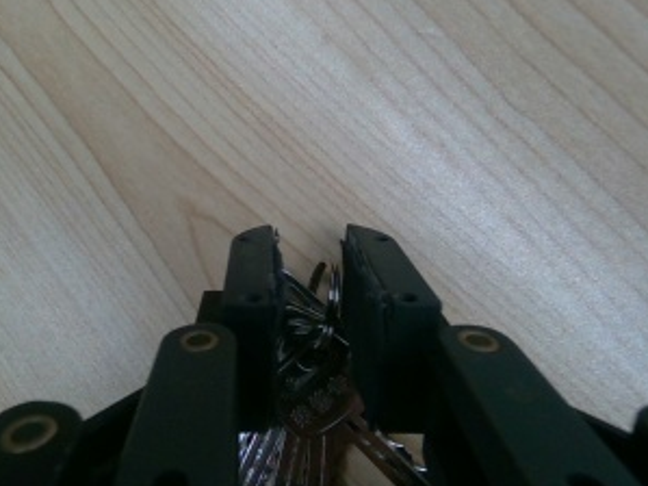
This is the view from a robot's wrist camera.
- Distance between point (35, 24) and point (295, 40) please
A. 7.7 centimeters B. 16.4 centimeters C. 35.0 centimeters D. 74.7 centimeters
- A
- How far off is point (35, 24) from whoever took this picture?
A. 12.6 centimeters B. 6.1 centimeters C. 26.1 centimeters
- A
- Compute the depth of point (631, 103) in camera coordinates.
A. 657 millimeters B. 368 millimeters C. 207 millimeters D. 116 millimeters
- D
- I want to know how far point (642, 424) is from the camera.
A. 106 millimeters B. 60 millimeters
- B
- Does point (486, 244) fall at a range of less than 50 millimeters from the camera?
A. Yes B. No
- B
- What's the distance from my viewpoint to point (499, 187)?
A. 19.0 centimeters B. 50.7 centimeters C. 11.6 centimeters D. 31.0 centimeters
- C
